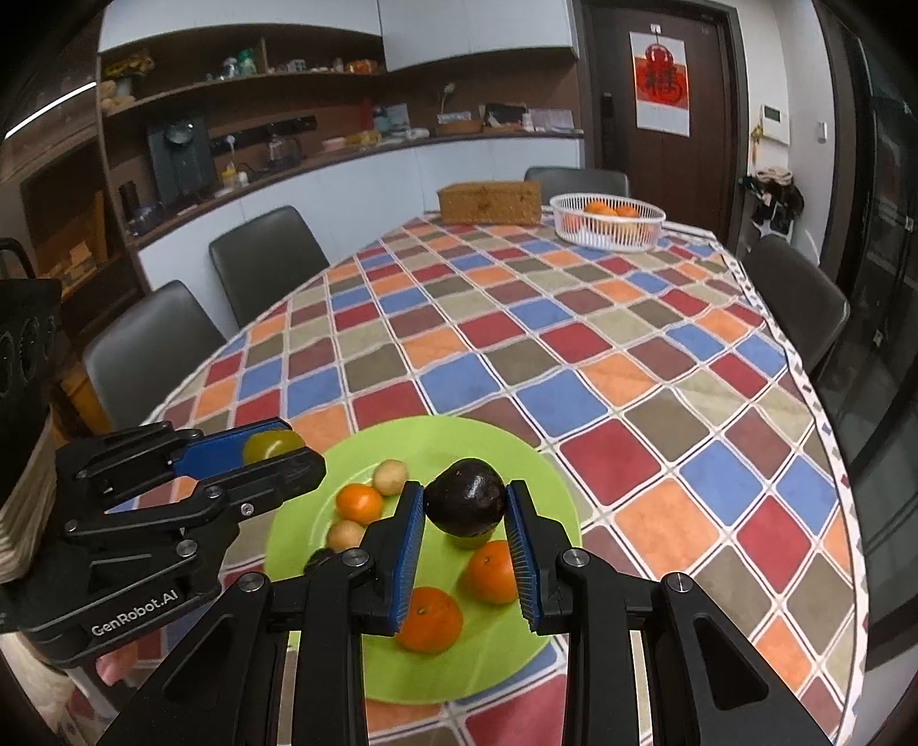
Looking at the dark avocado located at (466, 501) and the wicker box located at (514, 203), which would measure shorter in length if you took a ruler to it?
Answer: the dark avocado
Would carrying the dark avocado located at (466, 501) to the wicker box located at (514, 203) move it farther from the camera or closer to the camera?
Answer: farther
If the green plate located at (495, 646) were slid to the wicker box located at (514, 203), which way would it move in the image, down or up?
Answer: up
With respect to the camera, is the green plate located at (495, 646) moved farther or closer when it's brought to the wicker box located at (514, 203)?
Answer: farther
